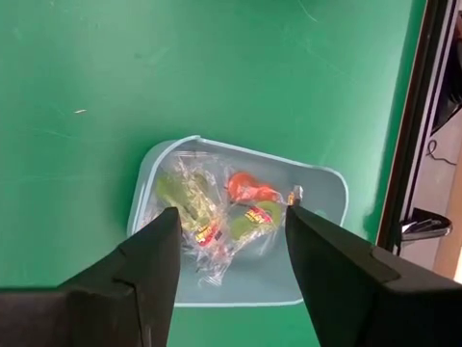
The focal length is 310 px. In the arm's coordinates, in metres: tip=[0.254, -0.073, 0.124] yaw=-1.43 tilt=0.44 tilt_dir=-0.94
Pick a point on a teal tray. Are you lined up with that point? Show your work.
Teal tray: at (323, 194)
Going straight down, the gripper lands at: (152, 175)
Gap right in the image ≈ 0.128 m
Gap up in the image ≈ -0.019 m
Image right, in the arm's axes = (cos(yaw), sin(yaw)) = (cos(-1.43), sin(-1.43)) = (0.140, -0.990)
Image up, in the arm's axes = (-sin(yaw), cos(yaw)) = (0.990, 0.140)
Move = gap right · image right + gap up · image up = 0.128 · (0.140, -0.990) + (-0.019) · (0.990, 0.140) = (-0.001, -0.129) m
Target = tip + move = (0.254, -0.073) + (-0.001, -0.129) = (0.253, -0.202) m
Length of the move = √((-0.001)² + (-0.129)²) = 0.129 m
Lined up (within 0.02 m)? 0.129 ≥ 0.02, so no
